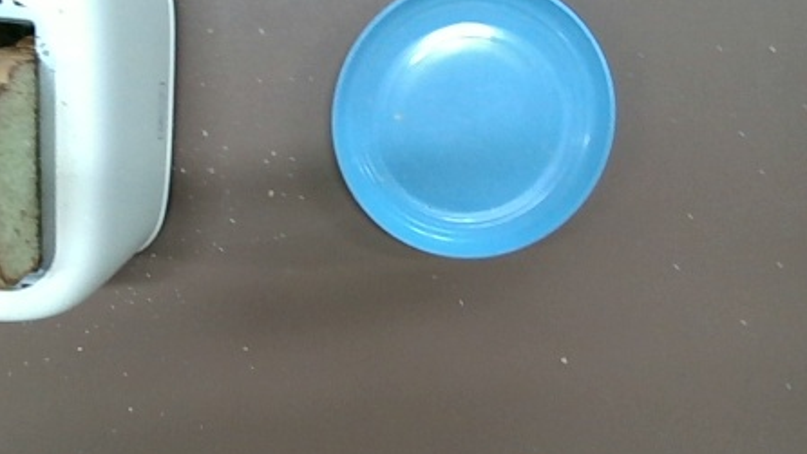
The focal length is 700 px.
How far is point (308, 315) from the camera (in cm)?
55.2
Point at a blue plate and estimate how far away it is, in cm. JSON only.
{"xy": [474, 116], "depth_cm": 50.8}
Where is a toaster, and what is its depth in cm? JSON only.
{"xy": [109, 89], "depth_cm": 36.2}
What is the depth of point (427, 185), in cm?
51.9
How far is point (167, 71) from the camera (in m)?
0.475
